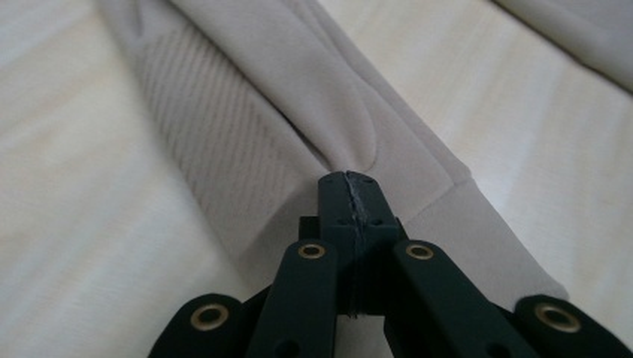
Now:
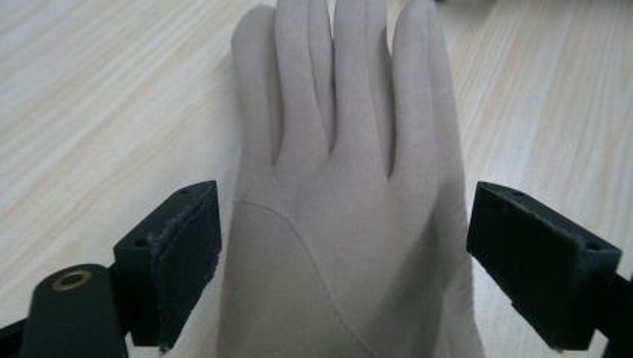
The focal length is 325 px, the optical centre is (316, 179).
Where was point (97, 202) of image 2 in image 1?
[79, 92]
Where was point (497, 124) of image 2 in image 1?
[519, 71]
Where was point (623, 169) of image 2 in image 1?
out of view
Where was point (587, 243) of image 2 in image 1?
on the gripper
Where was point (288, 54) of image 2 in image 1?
out of view
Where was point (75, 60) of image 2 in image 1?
out of view
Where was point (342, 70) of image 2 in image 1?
out of view
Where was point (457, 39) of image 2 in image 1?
out of view
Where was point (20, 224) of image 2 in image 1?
out of view
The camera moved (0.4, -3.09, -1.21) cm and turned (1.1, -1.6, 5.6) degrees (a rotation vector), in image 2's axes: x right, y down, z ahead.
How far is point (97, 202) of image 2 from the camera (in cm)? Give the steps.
In image 1: (79, 92)
Lens distortion: small
With the camera's turn undone = (79, 92) rotated by (-1.1, 1.6, -5.6) degrees = (87, 123)
Parallax in y = 123 − 202 = -79 px
Pixels from centre = 123 − 179 = -56 px
Depth = (focal length × move down − pixels from centre × move ahead) / parallax = (325 × (-3.09) − (-56) × (-1.21)) / (-79) = (-1004.25 − 67.76) / (-79) = -1072.01 / (-79) = 13.6 cm
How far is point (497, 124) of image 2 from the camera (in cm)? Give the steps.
In image 1: (519, 71)
Lens distortion: small
With the camera's turn undone = (519, 71) rotated by (-1.1, 1.6, -5.6) degrees = (519, 56)
Parallax in y = 56 − 124 = -68 px
Pixels from centre = 56 − 179 = -123 px
Depth = (focal length × move down − pixels from centre × move ahead) / parallax = (325 × (-3.09) − (-123) × (-1.21)) / (-68) = (-1004.25 − 148.83) / (-68) = -1153.08 / (-68) = 17.0 cm
